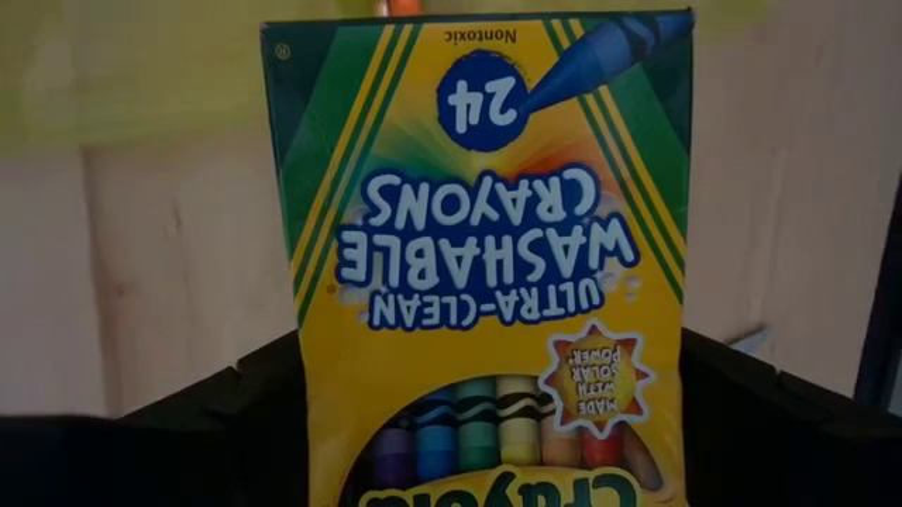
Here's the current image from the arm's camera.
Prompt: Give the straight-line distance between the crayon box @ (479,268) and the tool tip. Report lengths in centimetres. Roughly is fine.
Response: Roughly 3 centimetres.

